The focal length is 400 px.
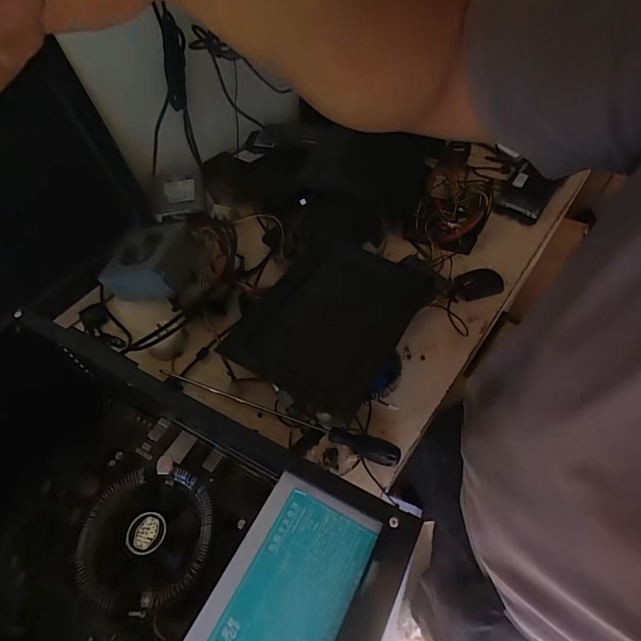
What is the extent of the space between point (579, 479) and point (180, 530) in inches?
11.23

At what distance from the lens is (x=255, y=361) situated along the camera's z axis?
0.594 meters

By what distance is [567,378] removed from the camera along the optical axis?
0.833ft

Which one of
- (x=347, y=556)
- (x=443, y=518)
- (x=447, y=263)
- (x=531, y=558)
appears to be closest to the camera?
(x=347, y=556)

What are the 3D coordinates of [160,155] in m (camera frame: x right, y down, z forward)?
(-0.302, -0.312, 0.775)

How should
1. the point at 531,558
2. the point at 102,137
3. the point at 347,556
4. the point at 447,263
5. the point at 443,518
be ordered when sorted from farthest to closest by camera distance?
the point at 447,263
the point at 102,137
the point at 443,518
the point at 531,558
the point at 347,556

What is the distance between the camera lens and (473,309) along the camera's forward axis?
2.376ft

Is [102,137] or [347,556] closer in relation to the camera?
[347,556]

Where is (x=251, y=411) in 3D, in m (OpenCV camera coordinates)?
(-0.106, 0.138, 0.616)

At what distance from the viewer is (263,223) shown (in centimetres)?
78.2

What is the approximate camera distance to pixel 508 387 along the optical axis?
37.3 centimetres

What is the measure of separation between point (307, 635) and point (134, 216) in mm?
746

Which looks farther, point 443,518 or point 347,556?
point 443,518

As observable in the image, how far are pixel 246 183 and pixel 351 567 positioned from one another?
78.5cm

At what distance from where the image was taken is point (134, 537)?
12.14 inches

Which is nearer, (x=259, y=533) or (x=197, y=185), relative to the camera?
(x=259, y=533)

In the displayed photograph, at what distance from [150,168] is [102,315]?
0.900ft

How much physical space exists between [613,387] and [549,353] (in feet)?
0.210

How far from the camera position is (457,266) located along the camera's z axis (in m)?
0.763

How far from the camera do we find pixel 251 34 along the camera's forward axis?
162 mm

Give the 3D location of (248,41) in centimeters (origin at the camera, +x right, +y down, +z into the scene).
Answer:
(-2.9, -11.4, 16.7)

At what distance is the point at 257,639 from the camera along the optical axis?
20.2cm

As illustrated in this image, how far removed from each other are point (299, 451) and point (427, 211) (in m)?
0.522
